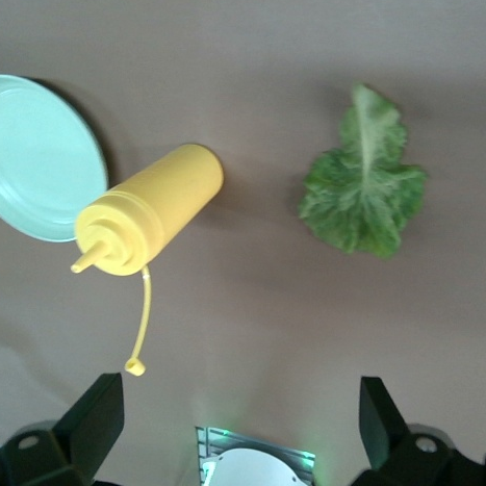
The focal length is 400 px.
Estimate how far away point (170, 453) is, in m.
0.723
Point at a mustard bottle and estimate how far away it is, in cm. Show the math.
Position in the image: (151, 209)
Edges: (114, 187), (172, 237)
Size in pixels = sqrt((172 - 114)^2 + (237 - 187)^2) = 77 px
Real size ≈ 6.0 cm
Distance = focal length * real size / size in pixels = 400 * 6.0 / 77 = 31.2 cm
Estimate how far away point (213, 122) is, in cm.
40.9
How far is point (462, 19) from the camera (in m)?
0.318
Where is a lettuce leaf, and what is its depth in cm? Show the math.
Position in the image: (364, 187)
Edges: (333, 245), (401, 121)
Size in pixels = sqrt((401 - 333)^2 + (245 - 121)^2) = 141 px
Real size ≈ 14.3 cm
Distance = focal length * real size / size in pixels = 400 * 14.3 / 141 = 40.6 cm
